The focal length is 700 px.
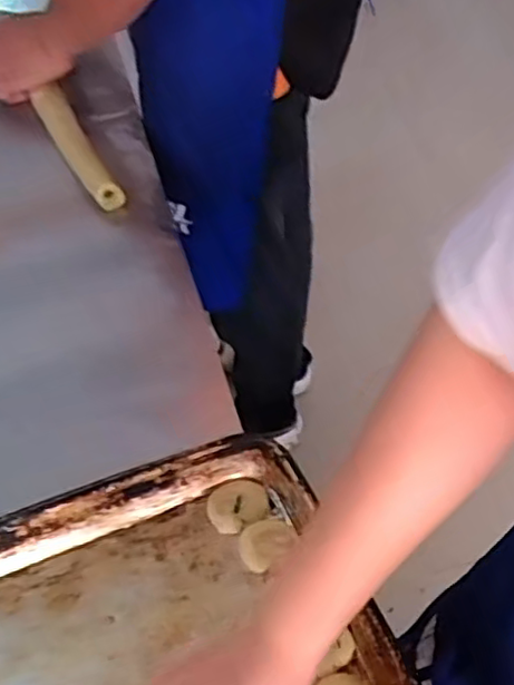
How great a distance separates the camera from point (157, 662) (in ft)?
1.601

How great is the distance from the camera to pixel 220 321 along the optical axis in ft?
3.964

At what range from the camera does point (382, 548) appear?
0.378 m

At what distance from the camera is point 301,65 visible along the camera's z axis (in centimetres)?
94.6

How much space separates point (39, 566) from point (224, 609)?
0.486 ft

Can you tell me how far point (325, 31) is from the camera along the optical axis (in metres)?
0.943

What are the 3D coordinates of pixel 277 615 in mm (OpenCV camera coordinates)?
(11, 154, 377)

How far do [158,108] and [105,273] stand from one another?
247 millimetres

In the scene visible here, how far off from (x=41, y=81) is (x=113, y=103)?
94 mm

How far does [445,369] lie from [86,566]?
0.334 m

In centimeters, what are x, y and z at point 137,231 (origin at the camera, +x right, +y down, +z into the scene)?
(-12.8, -11.5, 87.0)

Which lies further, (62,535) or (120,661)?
(62,535)

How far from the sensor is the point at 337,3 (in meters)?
0.929

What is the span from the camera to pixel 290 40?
90.2 centimetres

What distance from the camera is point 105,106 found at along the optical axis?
3.475 ft

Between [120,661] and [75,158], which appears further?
[75,158]

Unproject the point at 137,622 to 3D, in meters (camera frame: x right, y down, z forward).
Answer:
(-0.088, 0.208, 0.509)

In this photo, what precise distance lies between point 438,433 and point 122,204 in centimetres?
58.9

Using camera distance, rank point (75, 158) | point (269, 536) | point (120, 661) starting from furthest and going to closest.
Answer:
point (75, 158), point (269, 536), point (120, 661)

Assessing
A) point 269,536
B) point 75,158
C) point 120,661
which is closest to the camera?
point 120,661

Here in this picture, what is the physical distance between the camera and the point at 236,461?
0.575m

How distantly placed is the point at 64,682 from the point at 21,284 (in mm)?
467
